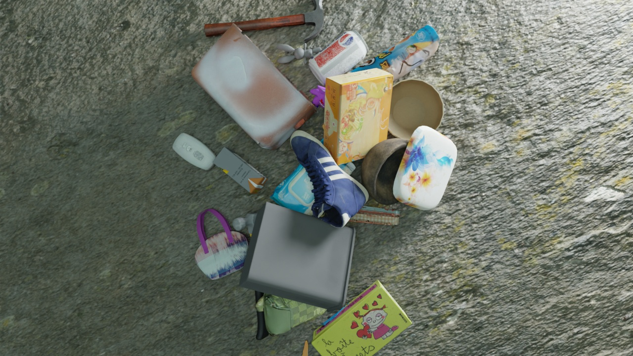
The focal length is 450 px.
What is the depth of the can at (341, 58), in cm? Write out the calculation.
Edge pixels: (314, 76), (363, 38)
True size across the line of sight ≈ 15.0 cm
Size in pixels = √((363 - 314)² + (76 - 38)²) = 62 px
Depth = focal length · true size / size in pixels = 450 · 15.0 / 62 = 108.9 cm
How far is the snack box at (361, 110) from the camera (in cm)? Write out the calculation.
Edge pixels: (356, 71), (356, 160)
True size across the line of sight ≈ 20.5 cm
Size in pixels = 160 - 71 = 89 px
Depth = focal length · true size / size in pixels = 450 · 20.5 / 89 = 103.7 cm
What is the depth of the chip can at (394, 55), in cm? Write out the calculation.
Edge pixels: (351, 72), (430, 25)
True size across the line of sight ≈ 22.2 cm
Size in pixels = √((430 - 351)² + (72 - 25)²) = 92 px
Depth = focal length · true size / size in pixels = 450 · 22.2 / 92 = 108.6 cm
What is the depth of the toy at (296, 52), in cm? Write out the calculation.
Edge pixels: (278, 49), (321, 47)
True size across the line of sight ≈ 10.7 cm
Size in pixels = √((321 - 278)² + (49 - 47)²) = 43 px
Depth = focal length · true size / size in pixels = 450 · 10.7 / 43 = 112.0 cm
